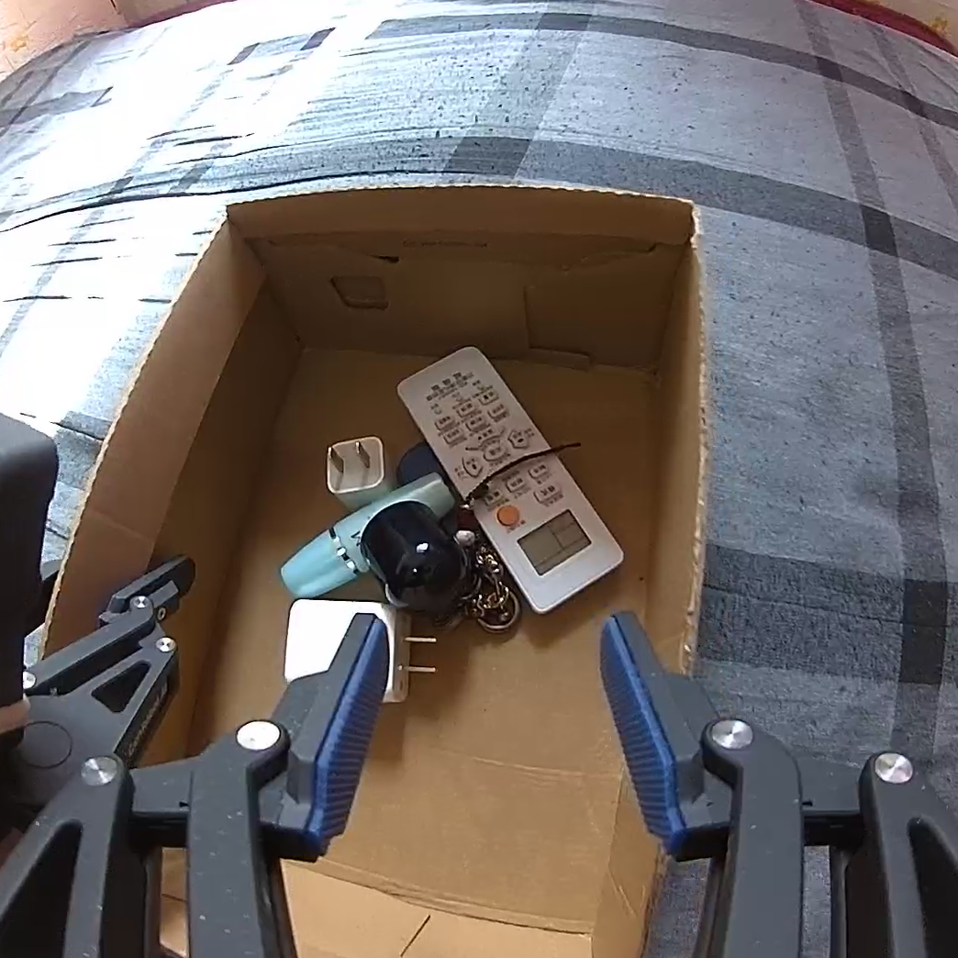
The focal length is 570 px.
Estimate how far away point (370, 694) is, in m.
0.10
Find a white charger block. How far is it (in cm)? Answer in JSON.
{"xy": [316, 637], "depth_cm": 22.6}
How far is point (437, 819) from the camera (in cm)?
21.5
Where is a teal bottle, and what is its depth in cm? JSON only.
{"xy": [320, 559], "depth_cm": 24.4}
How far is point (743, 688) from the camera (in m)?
0.22
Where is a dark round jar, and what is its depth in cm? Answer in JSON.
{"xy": [417, 557], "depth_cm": 22.3}
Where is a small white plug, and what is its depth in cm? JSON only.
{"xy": [357, 470], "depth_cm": 25.4}
